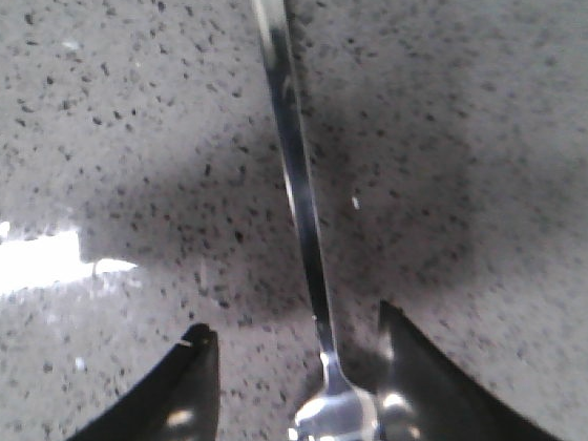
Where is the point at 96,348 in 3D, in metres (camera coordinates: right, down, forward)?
(-0.058, 0.037, 0.151)

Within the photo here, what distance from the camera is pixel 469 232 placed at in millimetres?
157

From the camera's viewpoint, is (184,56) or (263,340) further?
(263,340)

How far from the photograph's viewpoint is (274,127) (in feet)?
0.47

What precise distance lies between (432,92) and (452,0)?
0.03 meters

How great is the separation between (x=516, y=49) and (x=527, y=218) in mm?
50

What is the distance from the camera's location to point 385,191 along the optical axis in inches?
5.95

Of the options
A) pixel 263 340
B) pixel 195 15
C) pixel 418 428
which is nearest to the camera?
pixel 418 428

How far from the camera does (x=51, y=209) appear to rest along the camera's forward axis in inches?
5.55

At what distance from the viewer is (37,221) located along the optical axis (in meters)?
0.14

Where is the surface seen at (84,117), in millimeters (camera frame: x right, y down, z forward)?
(-55, -27, 137)

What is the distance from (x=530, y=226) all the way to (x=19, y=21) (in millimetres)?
153

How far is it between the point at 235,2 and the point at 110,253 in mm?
76

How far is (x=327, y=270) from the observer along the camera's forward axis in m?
0.15

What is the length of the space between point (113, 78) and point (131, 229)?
41mm

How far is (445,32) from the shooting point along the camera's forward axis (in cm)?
14.3

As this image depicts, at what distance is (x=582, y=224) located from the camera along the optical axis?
0.530 ft

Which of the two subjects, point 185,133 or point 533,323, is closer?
point 185,133

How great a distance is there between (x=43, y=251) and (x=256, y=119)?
0.226 feet

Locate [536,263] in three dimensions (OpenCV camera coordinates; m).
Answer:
(0.075, 0.013, 0.163)

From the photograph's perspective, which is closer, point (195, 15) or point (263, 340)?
point (195, 15)

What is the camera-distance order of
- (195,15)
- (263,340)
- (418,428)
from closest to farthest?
(418,428)
(195,15)
(263,340)

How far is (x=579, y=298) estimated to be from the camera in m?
0.17
